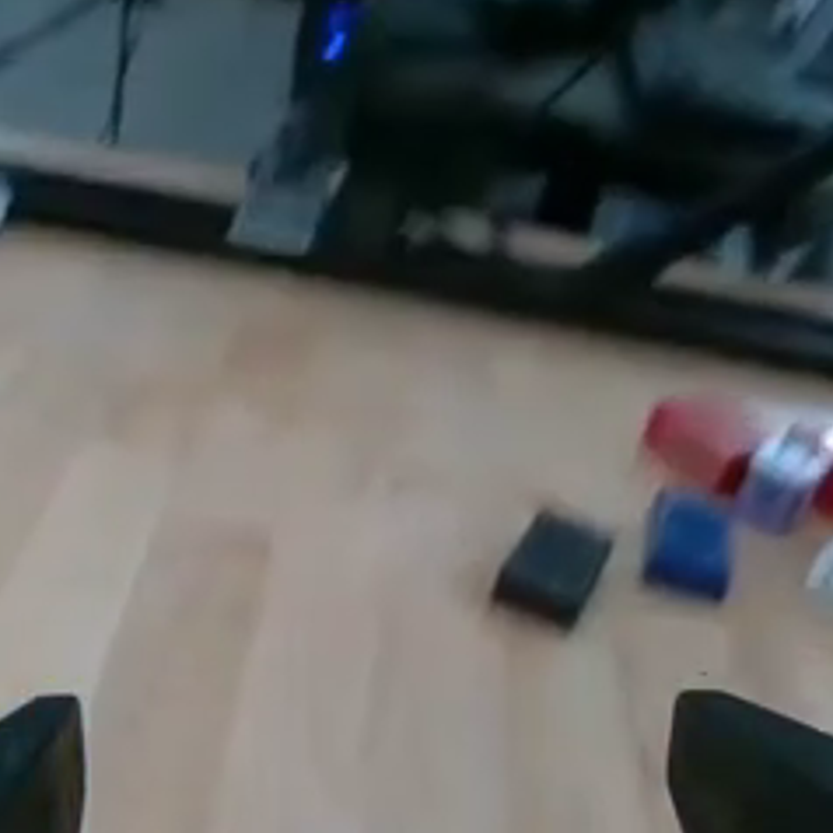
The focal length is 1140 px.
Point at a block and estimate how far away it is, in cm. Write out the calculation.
Location: (558, 558)
Edges: (514, 549), (594, 585)
Span in the image = √((594 - 514)² + (585 - 549)²) = 88 px
Physical span ≈ 3.4 cm
Depth = focal length · physical span / span in the image = 1140 · 3.4 / 88 = 44.0 cm
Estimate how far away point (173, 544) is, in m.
0.458
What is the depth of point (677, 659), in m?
0.442
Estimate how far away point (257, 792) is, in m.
0.356
